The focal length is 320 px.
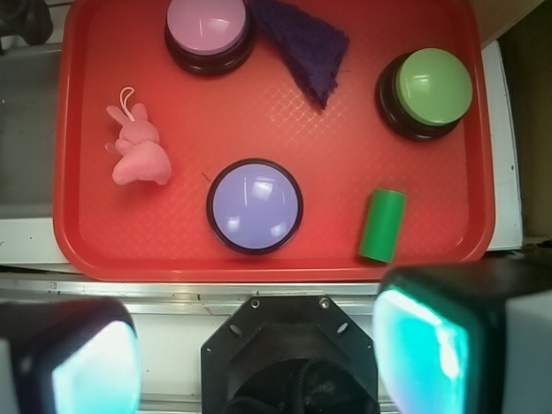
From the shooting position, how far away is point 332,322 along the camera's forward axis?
290mm

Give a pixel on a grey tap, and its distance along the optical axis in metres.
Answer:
(6, 12), 0.274 metres

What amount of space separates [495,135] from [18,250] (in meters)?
0.506

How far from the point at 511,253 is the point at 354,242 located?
16.8 centimetres

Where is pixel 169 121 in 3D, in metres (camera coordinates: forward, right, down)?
(0.304, -0.104, -0.084)

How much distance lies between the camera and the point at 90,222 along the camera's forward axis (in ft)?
0.978

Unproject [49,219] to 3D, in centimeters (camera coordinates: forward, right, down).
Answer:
(30.1, -22.9, 1.3)

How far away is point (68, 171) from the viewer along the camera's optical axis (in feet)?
0.954

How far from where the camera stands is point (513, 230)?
1.049 ft

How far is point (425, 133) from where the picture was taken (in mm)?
301

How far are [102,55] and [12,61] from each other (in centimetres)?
11.2

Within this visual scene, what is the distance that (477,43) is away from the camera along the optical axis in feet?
1.023

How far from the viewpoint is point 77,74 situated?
29.6 centimetres

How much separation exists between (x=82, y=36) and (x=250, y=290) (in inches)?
12.10

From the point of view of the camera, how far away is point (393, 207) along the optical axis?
284 mm

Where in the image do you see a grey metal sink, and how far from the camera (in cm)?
(6,152), 30.4 cm
